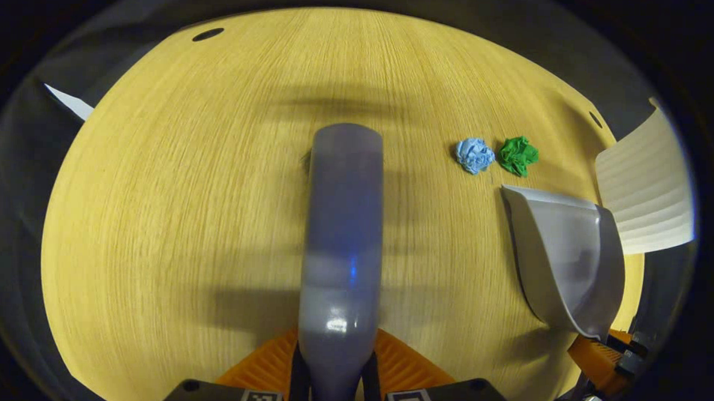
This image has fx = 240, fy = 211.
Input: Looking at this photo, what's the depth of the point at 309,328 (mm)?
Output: The camera is 87 mm from the point at 309,328.
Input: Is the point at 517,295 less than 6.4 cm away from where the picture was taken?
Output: No.
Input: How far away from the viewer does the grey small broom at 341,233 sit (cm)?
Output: Looks like 9.7 cm.
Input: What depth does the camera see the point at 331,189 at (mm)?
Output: The point at 331,189 sits about 103 mm away.
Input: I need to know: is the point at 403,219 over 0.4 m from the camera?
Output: No.
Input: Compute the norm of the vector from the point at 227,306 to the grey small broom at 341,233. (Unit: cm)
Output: They're about 10.1 cm apart.
